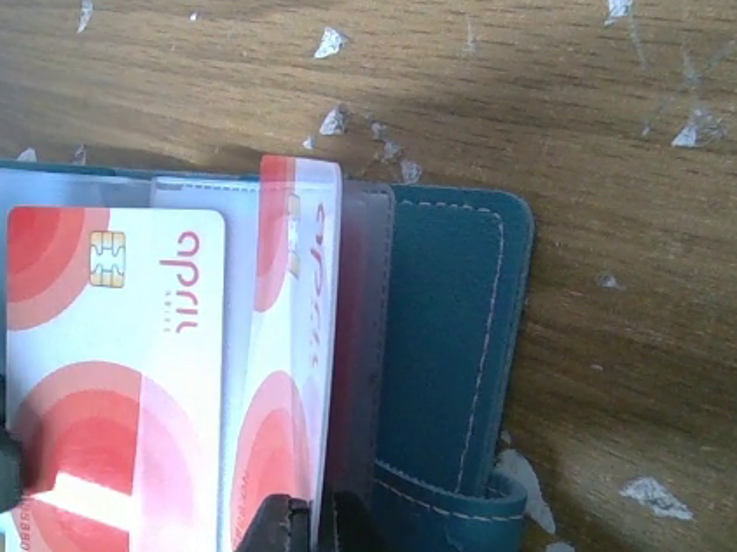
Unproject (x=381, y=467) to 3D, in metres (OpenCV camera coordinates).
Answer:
(0.002, 0.031, 0.111)

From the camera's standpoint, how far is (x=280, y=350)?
0.355 feet

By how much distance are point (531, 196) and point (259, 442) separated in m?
0.060

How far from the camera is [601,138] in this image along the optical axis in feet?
0.328

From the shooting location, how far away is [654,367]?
0.310ft

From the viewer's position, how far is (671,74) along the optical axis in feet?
0.314

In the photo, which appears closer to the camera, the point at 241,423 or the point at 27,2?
the point at 241,423

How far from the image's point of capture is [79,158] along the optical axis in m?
0.172

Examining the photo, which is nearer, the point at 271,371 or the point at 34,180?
the point at 271,371

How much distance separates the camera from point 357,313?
0.110 meters

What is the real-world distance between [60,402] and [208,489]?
40 millimetres

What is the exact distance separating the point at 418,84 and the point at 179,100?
61 mm

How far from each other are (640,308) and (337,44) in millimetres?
71

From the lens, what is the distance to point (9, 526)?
0.481ft

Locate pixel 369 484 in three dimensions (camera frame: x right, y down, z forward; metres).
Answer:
(0.000, 0.034, 0.112)

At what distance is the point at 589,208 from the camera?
10.0 cm

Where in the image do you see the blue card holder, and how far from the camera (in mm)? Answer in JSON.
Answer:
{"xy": [447, 331], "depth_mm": 108}

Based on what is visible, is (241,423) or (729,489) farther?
(241,423)
